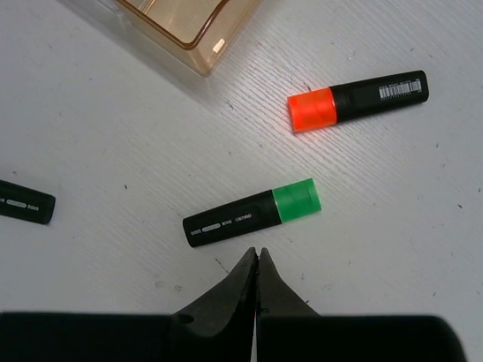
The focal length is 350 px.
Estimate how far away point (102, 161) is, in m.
0.268
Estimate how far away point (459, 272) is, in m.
0.278
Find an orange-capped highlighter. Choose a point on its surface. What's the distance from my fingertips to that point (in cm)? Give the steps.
Where the fingertips would meet: at (257, 255), depth ≈ 14.9 cm
Orange-capped highlighter: at (334, 105), depth ≈ 25.1 cm
Ahead = object depth - fingertip depth = 25.1 - 14.9 = 10.2 cm
Right of the fingertips ≈ 5.1 cm
Down from the fingertips ≈ -9.8 cm
Distance = sqrt(ahead^2 + right^2 + down^2) = sqrt(10.2^2 + 5.1^2 + (-9.8)^2) = 15.0 cm
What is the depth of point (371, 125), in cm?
26.7
